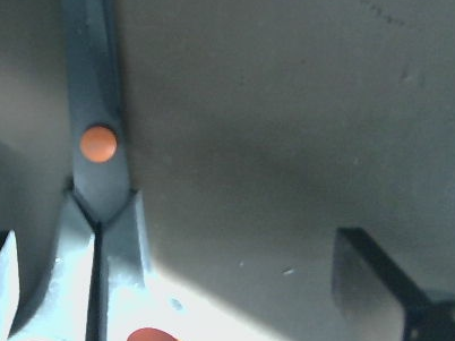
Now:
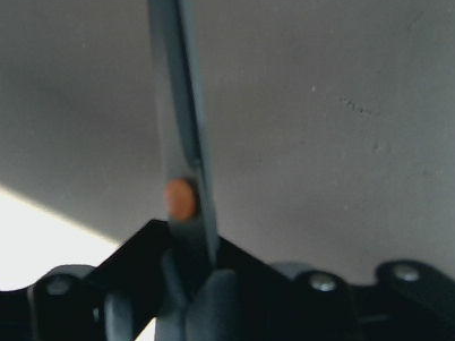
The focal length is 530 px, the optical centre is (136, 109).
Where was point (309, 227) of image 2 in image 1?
[303, 185]
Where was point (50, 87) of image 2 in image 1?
out of view
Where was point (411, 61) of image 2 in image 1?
out of view
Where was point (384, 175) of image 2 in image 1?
[412, 116]
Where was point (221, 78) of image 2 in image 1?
out of view
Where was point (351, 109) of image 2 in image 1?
[375, 16]
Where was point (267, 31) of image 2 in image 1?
out of view
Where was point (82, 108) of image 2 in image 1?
out of view
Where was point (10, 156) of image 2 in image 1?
out of view
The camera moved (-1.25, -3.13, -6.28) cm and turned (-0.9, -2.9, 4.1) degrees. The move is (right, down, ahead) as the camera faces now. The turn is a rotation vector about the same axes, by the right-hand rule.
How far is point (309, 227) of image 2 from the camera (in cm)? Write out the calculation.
Match in image 1: (303, 185)
Lens distortion: small
With the camera's turn undone = (303, 185) rotated by (0.9, 2.9, -4.1) degrees = (337, 165)
Parallax in y = 165 − 227 = -62 px
Pixels from centre = 165 − 109 = 56 px
Depth = (focal length × move down − pixels from centre × move ahead) / parallax = (530 × (-3.13) − 56 × (-6.28)) / (-62) = (-1658.9 − (-351.68)) / (-62) = -1307.22 / (-62) = 21.1 cm
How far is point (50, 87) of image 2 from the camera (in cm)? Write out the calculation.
Match in image 1: out of view, so can't triangulate
Depth ≈ 20.3 cm
